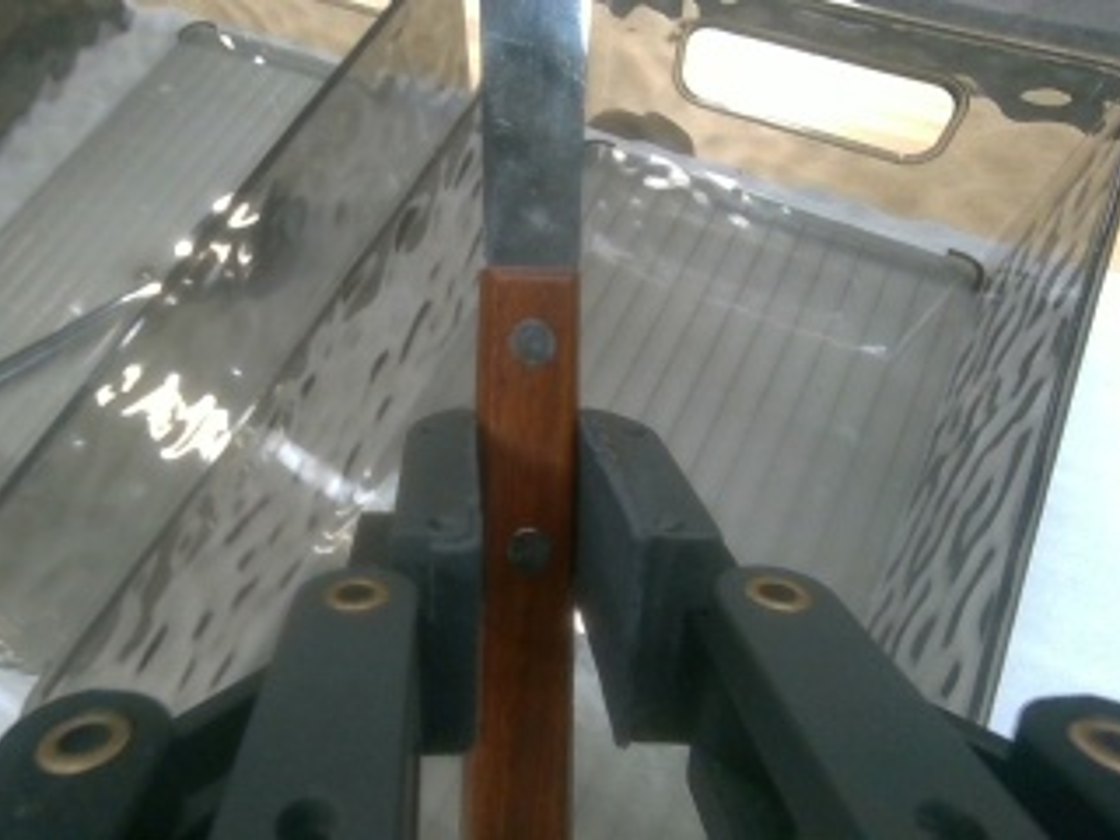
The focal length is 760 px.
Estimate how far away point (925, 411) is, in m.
0.24
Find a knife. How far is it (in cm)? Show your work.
Position in the image: (533, 40)
Endpoints: (480, 419), (575, 420)
Span in the image = sqrt((575 - 480)^2 + (420 - 419)^2) = 95 px
Actual span ≈ 1.1 cm
Distance from the camera = focal length * actual span / span in the image = 760 * 1.1 / 95 = 8.8 cm
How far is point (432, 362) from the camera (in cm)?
25.4
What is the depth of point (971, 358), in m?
0.23
